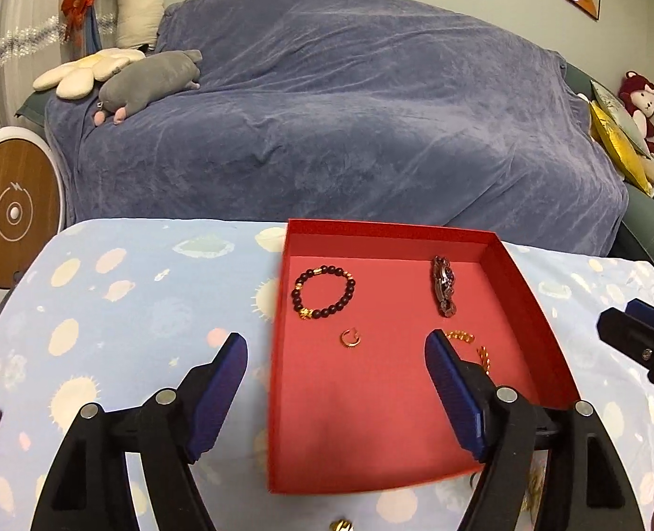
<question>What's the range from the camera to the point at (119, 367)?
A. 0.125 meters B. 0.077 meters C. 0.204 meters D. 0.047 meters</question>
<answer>C</answer>
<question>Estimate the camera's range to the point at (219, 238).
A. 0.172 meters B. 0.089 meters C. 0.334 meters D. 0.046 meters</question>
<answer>C</answer>
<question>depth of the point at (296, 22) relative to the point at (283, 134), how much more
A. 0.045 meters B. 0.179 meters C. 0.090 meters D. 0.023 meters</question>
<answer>B</answer>
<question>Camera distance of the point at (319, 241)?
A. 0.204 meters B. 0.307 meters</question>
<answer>B</answer>
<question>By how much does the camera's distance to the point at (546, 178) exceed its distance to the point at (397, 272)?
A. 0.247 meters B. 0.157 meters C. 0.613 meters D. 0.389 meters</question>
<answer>D</answer>
